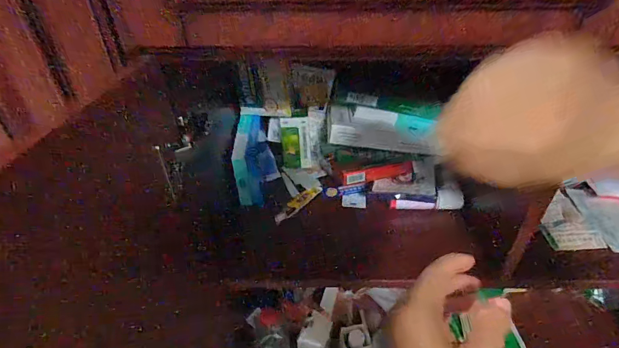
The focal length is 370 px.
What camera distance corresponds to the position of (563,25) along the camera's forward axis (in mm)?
271

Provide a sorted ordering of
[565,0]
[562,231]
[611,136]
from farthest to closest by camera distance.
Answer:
[562,231], [565,0], [611,136]

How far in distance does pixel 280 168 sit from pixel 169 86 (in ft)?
0.964

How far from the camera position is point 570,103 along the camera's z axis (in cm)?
21.1

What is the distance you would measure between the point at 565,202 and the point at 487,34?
451 millimetres

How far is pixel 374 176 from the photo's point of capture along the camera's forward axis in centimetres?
62.0

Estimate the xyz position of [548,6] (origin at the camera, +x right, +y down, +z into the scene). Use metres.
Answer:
(0.173, -0.122, 0.267)

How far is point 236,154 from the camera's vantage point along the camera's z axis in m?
0.601

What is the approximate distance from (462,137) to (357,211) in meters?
0.416

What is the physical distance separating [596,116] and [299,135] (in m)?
0.496

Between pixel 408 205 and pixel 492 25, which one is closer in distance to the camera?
pixel 492 25

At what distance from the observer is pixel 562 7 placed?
0.873ft

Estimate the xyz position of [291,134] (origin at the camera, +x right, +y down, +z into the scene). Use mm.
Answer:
(-33, -70, 655)

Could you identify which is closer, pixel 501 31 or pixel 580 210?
pixel 501 31

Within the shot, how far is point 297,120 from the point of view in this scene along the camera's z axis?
25.70 inches

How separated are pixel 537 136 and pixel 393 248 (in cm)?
44.0

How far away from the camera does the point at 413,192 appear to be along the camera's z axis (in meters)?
0.594

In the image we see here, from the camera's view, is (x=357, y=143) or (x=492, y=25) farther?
(x=357, y=143)

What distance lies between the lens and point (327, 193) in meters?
0.646

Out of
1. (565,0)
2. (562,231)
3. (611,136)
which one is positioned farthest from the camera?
(562,231)

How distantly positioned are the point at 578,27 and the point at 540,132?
0.400ft

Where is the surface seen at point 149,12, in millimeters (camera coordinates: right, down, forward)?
(-168, -169, 385)

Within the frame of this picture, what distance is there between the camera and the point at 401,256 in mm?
619
